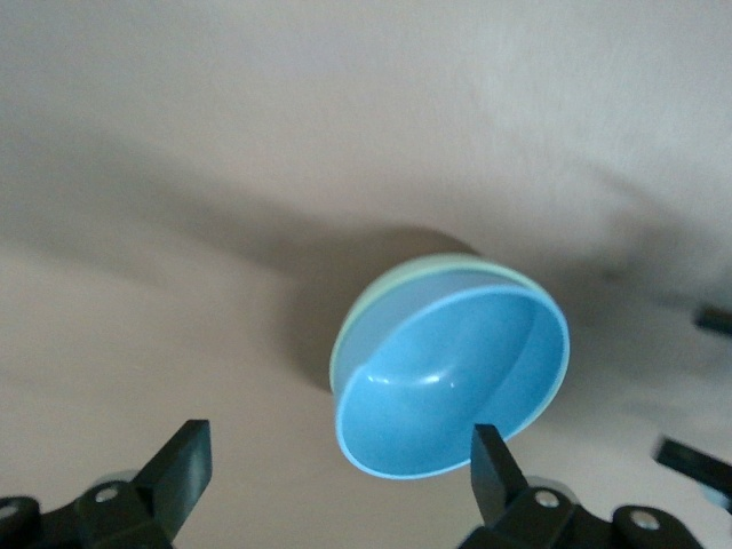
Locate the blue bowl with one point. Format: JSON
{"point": [452, 383]}
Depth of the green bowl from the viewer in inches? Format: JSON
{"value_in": 9.7}
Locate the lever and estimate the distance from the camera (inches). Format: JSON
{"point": null, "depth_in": null}
